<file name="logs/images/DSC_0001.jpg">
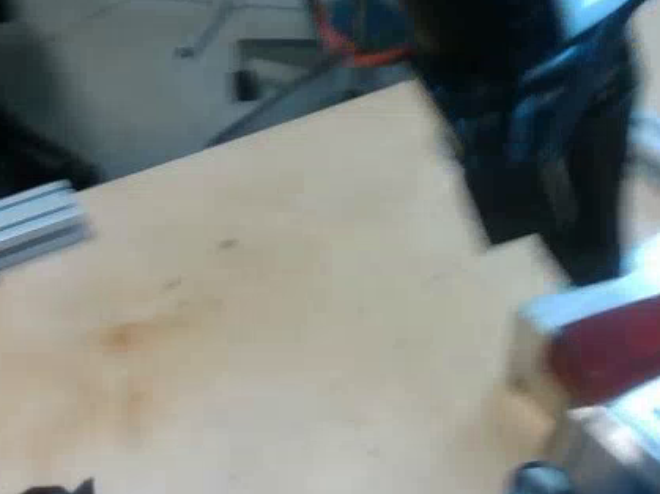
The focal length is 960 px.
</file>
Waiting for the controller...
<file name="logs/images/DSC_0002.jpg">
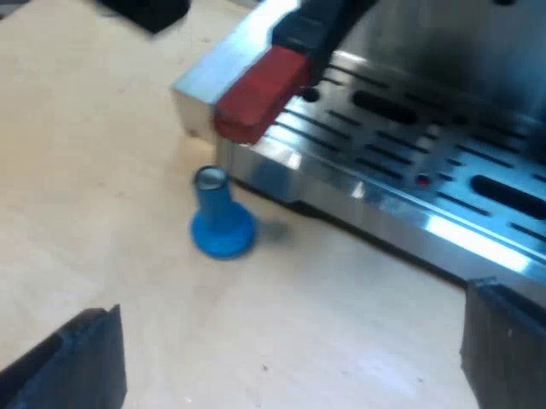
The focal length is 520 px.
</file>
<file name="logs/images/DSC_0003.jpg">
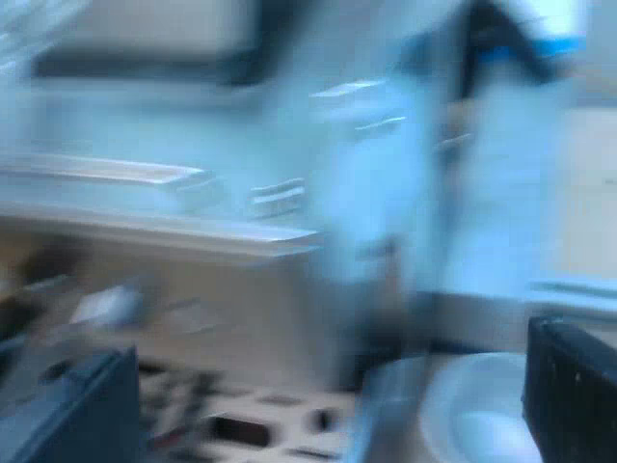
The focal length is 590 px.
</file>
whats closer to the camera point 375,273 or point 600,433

I'd say point 600,433.

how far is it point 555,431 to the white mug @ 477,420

I'd say 0.35 m.

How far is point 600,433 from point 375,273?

Estimated: 0.30 m.

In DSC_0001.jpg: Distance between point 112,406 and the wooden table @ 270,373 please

~0.08 m

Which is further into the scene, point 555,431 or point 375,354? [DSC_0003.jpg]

Point 375,354, I'd say.

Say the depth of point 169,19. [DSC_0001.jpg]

Somewhere near 2.37 m.

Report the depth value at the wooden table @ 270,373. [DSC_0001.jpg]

Close to 0.52 m.

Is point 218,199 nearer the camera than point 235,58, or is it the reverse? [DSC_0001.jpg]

The nearer one is point 218,199.

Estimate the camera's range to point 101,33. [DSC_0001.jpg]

Looks like 2.32 m.

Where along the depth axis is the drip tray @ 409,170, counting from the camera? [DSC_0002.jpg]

It's roughly 0.37 m from the lens.

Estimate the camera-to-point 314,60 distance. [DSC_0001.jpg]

The camera is 2.10 m from point 314,60.

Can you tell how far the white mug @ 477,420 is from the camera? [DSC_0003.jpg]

Roughly 0.42 m from the viewpoint.

